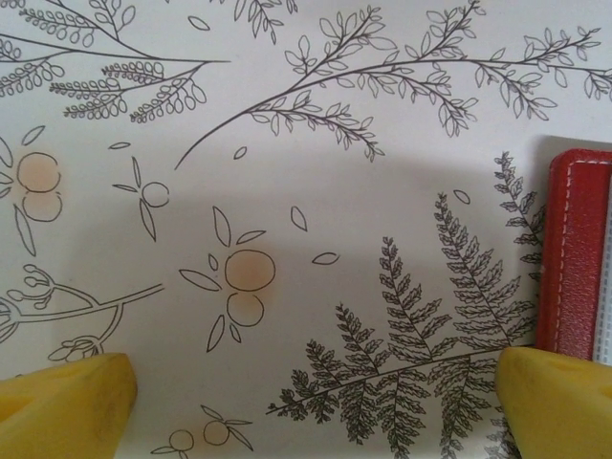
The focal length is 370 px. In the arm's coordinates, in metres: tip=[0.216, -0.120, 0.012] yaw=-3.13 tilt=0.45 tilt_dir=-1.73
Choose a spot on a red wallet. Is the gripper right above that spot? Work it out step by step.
Red wallet: pixel (579, 179)
Where the gripper would land: (315, 362)
Offset right in the image ≈ 0.065 m
Offset up in the image ≈ 0.045 m
Image right, in the arm's axes = (cos(yaw), sin(yaw)) = (cos(-3.13), sin(-3.13)) = (-1.000, -0.012)
Image up, in the arm's axes = (-sin(yaw), cos(yaw)) = (0.012, -1.000)
Move = offset right × image right + offset up × image up = 0.065 × (-1.000, -0.012) + 0.045 × (0.012, -1.000) = (-0.064, -0.046) m
Target = tip + move = (0.216, -0.120) + (-0.064, -0.046) = (0.152, -0.166) m
Distance to move = √((-0.064)² + (-0.046)²) = 0.079 m
Lined up (within 0.02 m)? 0.079 ≥ 0.02, so no
